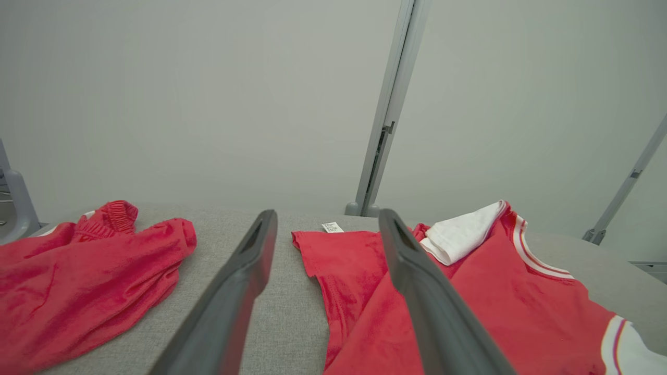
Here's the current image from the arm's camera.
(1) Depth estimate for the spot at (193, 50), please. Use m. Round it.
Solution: 0.59 meters
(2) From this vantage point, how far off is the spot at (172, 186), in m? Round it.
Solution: 0.72 meters
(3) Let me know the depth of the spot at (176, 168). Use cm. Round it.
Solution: 70 centimeters
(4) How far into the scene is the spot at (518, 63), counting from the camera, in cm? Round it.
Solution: 70 centimeters
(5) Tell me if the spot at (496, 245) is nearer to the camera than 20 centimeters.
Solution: no
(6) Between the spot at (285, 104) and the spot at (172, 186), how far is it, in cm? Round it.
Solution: 40 centimeters
